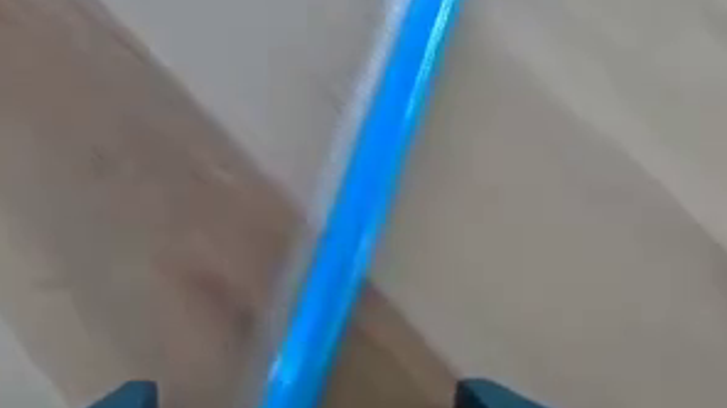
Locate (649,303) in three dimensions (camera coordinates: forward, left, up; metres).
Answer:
(0.133, -0.045, -0.016)

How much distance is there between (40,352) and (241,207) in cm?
3.9

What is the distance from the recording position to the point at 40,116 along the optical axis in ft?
0.42

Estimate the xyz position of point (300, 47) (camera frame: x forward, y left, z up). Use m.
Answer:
(0.138, 0.011, 0.026)

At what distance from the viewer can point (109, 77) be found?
132mm

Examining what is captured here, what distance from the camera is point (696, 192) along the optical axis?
13.9 centimetres

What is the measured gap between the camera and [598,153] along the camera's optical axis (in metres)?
0.14

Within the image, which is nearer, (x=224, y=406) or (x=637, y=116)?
(x=224, y=406)

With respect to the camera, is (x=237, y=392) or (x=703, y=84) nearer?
(x=237, y=392)

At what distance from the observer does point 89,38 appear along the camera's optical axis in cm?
13.4

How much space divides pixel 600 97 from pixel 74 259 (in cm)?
9.1

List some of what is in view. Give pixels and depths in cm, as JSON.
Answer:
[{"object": "straw", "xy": [352, 274], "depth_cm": 12.4}]

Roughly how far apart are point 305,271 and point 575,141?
5.0cm

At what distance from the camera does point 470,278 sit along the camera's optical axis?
0.13 meters

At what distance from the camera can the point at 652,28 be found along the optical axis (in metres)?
0.15

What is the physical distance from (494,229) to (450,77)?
27mm

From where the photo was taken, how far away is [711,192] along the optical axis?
13.9cm
